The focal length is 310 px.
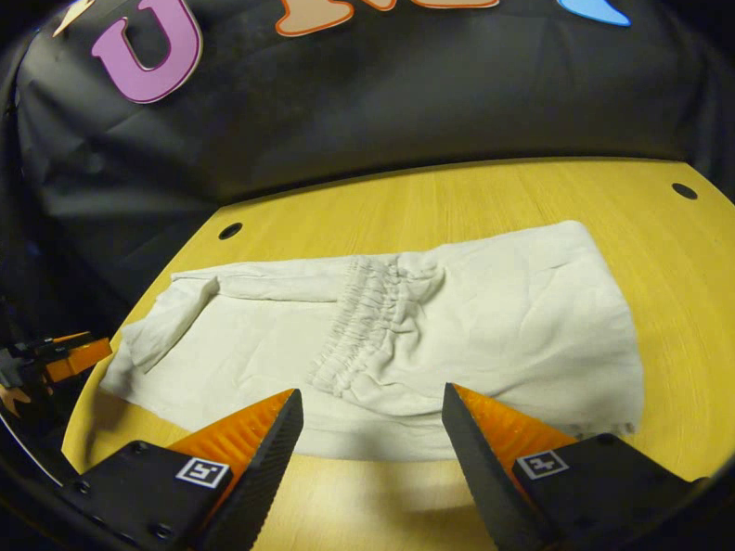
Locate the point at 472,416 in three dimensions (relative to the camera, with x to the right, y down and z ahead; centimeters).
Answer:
(4.4, 6.7, 10.7)

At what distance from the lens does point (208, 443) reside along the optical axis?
8.2cm

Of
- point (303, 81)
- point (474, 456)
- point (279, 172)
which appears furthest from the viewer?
point (279, 172)

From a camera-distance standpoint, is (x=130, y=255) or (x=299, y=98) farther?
(x=130, y=255)

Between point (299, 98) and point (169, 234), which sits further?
point (169, 234)

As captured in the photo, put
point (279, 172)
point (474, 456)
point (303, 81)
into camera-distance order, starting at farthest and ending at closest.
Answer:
1. point (279, 172)
2. point (303, 81)
3. point (474, 456)

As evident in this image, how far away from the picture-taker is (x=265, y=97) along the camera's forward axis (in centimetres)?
37.8

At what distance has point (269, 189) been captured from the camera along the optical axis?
0.539m

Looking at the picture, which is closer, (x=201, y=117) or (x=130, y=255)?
(x=201, y=117)

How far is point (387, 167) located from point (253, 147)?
243mm

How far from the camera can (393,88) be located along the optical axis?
0.357 metres

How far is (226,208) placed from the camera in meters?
0.578

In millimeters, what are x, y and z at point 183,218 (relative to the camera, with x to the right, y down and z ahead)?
(-436, -151, 595)

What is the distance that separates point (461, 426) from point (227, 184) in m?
0.593

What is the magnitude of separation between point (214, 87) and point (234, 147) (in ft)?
0.450

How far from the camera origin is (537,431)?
0.086 metres

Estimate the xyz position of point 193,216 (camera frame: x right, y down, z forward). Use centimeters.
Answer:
(-40.3, -15.3, 59.2)

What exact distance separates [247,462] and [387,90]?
1.589 feet

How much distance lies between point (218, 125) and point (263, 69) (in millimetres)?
144

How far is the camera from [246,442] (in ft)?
0.288

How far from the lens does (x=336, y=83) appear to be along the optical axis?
359 mm

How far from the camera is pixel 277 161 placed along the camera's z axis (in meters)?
0.484

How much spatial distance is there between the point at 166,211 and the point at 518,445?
0.762 meters
